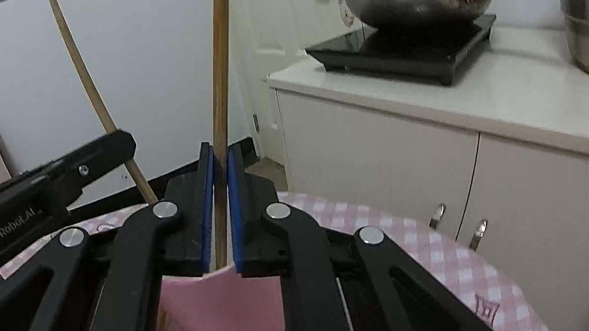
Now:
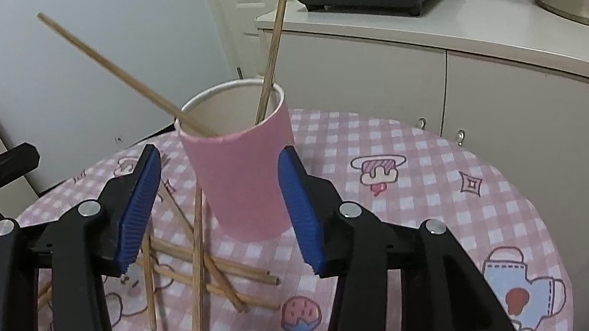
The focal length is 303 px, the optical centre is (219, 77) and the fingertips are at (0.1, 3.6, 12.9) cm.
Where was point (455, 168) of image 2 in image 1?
[472, 289]
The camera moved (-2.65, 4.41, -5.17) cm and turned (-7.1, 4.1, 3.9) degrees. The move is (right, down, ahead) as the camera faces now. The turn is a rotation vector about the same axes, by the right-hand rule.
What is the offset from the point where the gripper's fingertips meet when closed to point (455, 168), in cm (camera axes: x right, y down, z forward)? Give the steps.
Match in image 1: (472, 289)
Lens distortion: too large to triangulate
Estimated depth: about 19.8 cm
Right of the camera: about 20.9 cm
Down from the camera: about 8.0 cm
Offset = (right, down, depth) - fingertips = (20.9, 8.0, 19.8) - (0.1, 3.6, 12.9) = (20.8, 4.4, 6.9) cm
Between the fingers? no
